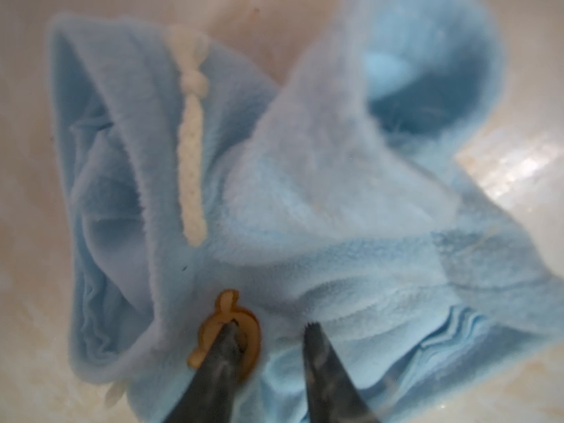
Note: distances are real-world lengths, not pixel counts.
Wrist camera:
Between the spot at pixel 488,207 and the spot at pixel 429,396, what's the distance?
77 mm.

Check whether the spot at pixel 23,292 lies at a greater depth than the spot at pixel 488,207. Write 1 for yes and 0 for no.
1

i need the depth for the spot at pixel 449,311
94 mm.

